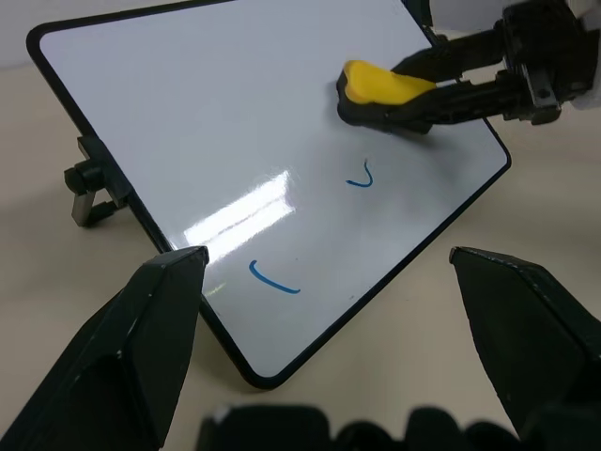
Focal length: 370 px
Judge whether the surface at (191,289) lies more than 20 cm away from the camera. True or false?
Answer:
false
Give me the direct distance from the surface at (259,334) to the surface at (191,289).
Answer:
8.5 cm
For this image, is the camera closer to the surface at (267,378) or not, when compared with the surface at (517,66)? True or false?
Answer:
true
Is the surface at (259,334) nearer the camera than the surface at (451,181), or is it the reverse?
Answer:
the surface at (259,334)
Estimate the distance from the camera to the surface at (278,139).
Answer:
20.9 cm
Between the surface at (267,378) and the surface at (517,66), how far is it?
Answer:
21.2 cm
